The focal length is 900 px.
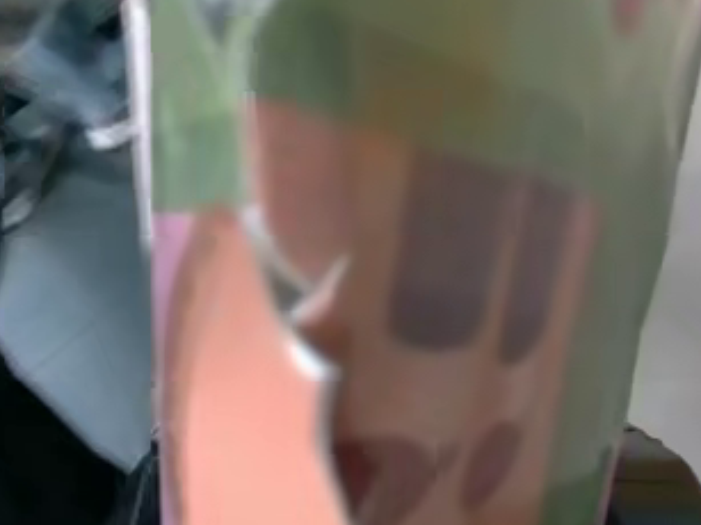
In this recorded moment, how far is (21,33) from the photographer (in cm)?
23.4

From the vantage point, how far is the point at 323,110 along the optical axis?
4.4 cm

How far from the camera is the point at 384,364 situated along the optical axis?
4.6 centimetres

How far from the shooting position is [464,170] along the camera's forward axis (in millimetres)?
46

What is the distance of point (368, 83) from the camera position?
0.044 metres

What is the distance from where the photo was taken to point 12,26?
22.8cm

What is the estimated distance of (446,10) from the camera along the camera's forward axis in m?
0.044

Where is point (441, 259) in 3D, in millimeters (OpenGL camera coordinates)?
(5, 0, -46)

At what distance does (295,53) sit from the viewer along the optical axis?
44mm

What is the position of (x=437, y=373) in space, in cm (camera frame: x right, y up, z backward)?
(0.4, -0.6, -4.7)

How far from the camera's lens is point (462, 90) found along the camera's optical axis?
0.045 metres

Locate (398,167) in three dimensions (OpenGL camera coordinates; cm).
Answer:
(0.2, 0.4, -4.5)
